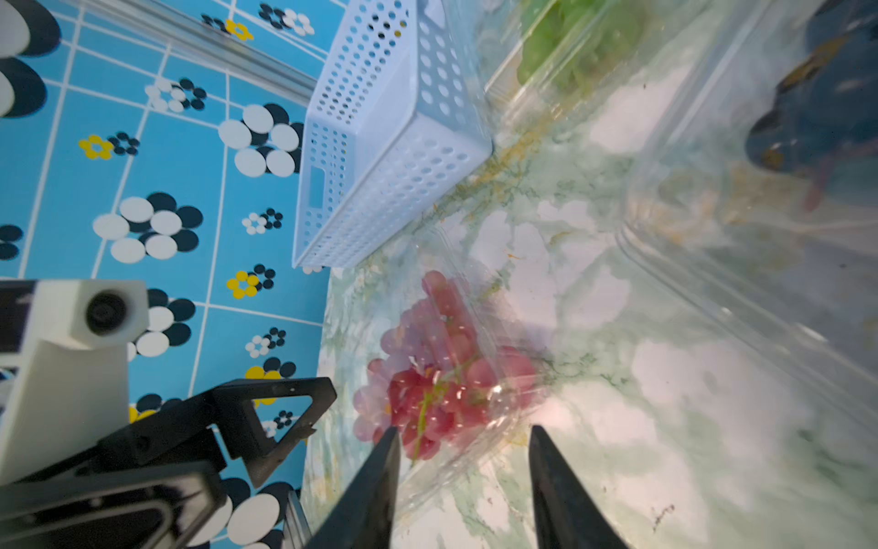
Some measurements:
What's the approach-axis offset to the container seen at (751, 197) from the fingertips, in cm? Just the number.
6.2
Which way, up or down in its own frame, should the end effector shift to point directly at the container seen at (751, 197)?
up
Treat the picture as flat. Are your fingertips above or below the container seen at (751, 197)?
below
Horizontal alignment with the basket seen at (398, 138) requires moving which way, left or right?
left
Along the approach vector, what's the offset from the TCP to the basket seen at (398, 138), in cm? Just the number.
16.5
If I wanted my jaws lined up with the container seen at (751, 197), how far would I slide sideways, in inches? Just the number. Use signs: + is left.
-4.7
